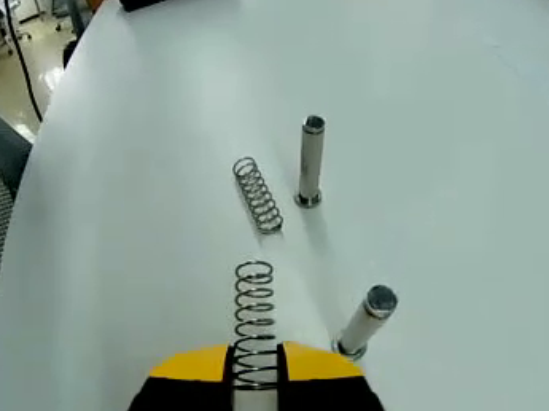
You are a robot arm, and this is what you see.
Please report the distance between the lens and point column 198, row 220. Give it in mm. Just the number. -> 200
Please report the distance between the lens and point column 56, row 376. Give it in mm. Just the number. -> 134
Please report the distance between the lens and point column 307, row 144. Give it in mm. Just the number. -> 169
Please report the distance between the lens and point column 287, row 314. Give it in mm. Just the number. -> 163
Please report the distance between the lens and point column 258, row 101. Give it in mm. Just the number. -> 277
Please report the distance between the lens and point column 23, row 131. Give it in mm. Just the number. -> 1571
